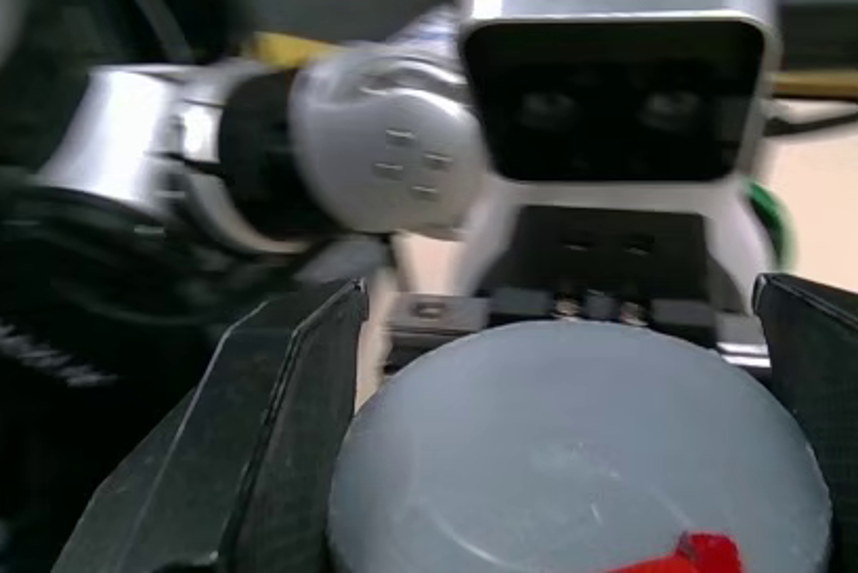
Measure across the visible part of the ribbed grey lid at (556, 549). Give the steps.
True size ≈ 4.4 cm
Edges: (330, 549), (827, 549)
Size in the image = 827 - 330 = 497 px
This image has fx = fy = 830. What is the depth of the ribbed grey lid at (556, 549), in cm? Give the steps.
Depth = focal length · true size / size in the image = 830 · 4.4 / 497 = 7.3 cm
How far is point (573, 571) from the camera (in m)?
0.069
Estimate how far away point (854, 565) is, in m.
0.075
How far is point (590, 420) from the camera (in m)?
0.083
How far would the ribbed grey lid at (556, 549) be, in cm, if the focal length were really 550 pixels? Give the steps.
Depth = focal length · true size / size in the image = 550 · 4.4 / 497 = 4.9 cm
